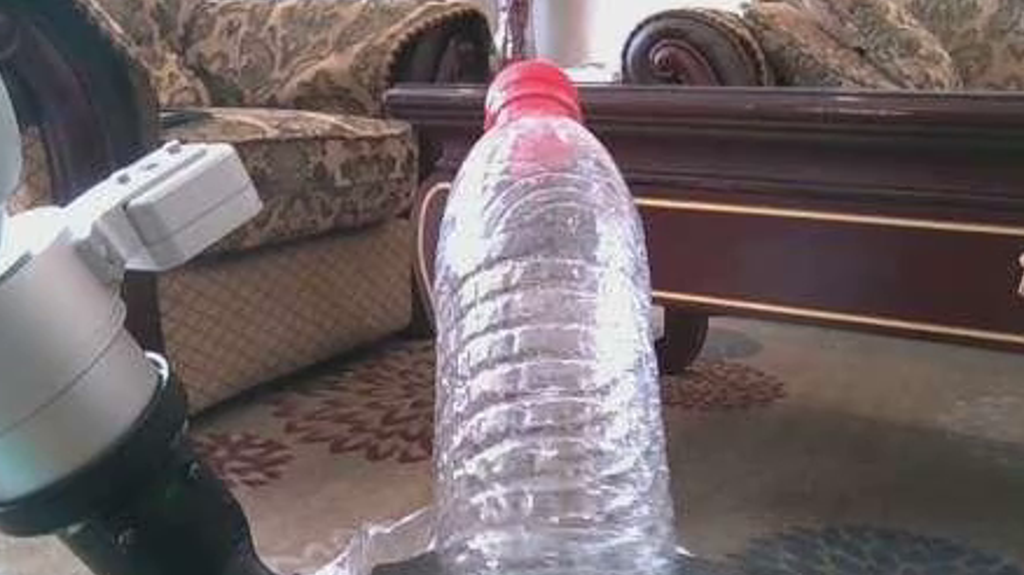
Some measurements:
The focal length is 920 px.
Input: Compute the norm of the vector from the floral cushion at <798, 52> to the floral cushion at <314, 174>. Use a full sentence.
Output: A straight line from the floral cushion at <798, 52> to the floral cushion at <314, 174> would be 44.5 in long.
